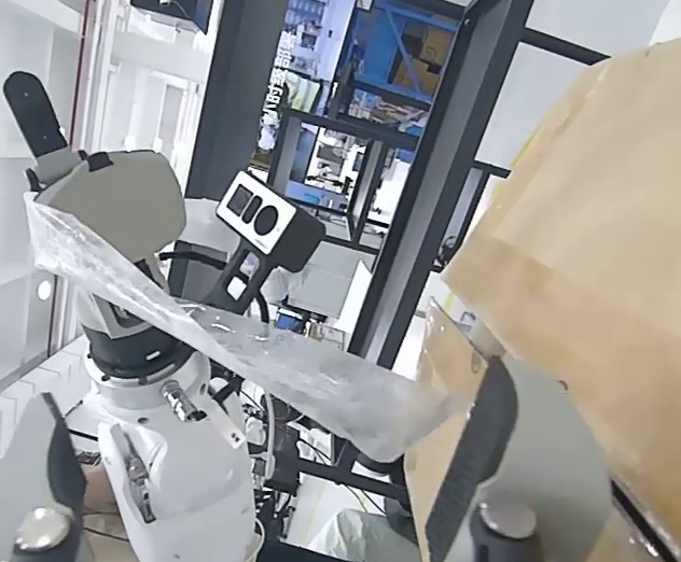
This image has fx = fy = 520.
Q1. How far is pixel (238,84) from where the picture was taken, in millimetres?
A1. 737 mm

Q2. By what amount is pixel (238,110) deeper than pixel (591,445), in millimetres?
A2. 682 mm

Q3. I need to know: is pixel (504,446) nearer the camera than pixel (637,275) is? Yes or no?
A3. Yes

Q4. distance from camera to pixel (648,68), in millimetres?
A4. 212 mm

Q5. How distant is pixel (238,110) from pixel (591,445), in millimetres?
A5. 758 mm

Q6. Pixel (151,2) — depth, in millimetres?
A6. 3269 mm

